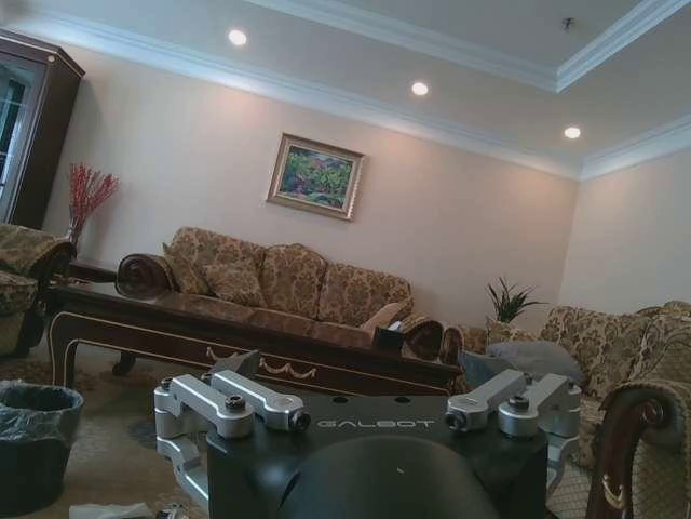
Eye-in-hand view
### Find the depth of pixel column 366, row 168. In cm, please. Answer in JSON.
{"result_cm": 397.9}

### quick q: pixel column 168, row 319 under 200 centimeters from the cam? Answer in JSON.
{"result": true}

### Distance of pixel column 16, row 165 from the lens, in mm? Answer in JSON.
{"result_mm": 3203}

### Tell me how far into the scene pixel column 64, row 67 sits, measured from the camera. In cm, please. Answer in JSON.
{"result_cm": 338.9}

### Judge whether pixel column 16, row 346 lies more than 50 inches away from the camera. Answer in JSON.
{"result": true}

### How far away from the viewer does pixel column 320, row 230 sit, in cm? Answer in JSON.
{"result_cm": 390.5}

